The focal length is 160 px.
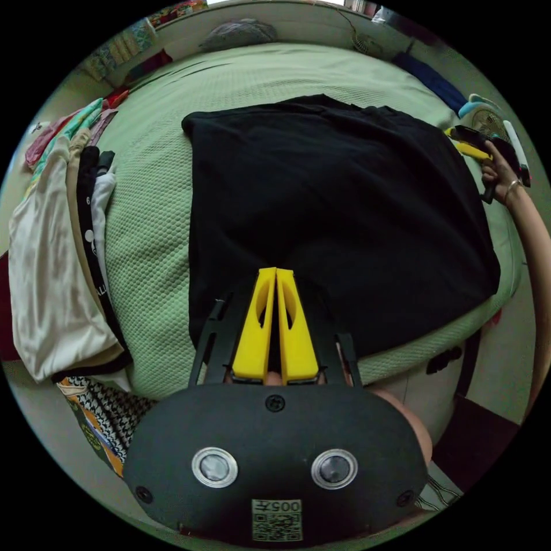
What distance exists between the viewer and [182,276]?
156mm

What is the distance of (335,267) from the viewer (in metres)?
0.149

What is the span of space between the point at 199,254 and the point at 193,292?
0.123 feet

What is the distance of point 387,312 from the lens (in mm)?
143

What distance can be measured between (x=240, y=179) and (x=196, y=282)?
11.5 centimetres

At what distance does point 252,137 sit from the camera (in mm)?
156

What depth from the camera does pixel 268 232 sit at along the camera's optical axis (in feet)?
0.496

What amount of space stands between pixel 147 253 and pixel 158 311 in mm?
68

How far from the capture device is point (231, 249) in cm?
14.9

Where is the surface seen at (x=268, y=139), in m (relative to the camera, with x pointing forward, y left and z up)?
(0.155, 0.010, 0.163)

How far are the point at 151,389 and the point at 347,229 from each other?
338 mm

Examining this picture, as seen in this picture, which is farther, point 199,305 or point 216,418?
point 199,305

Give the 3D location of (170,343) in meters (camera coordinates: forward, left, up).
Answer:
(0.157, 0.124, -0.079)

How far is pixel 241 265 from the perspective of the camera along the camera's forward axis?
0.495ft

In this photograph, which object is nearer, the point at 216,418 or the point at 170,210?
the point at 216,418

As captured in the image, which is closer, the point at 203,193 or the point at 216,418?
the point at 216,418

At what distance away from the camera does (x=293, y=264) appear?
0.503 feet

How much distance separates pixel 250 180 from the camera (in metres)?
0.151

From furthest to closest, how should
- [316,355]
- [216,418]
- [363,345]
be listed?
1. [363,345]
2. [316,355]
3. [216,418]

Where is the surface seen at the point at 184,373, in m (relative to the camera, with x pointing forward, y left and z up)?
(0.160, 0.113, -0.120)

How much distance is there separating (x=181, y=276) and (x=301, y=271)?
125 millimetres

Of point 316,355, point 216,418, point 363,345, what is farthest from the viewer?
point 363,345

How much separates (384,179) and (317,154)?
8.5 cm
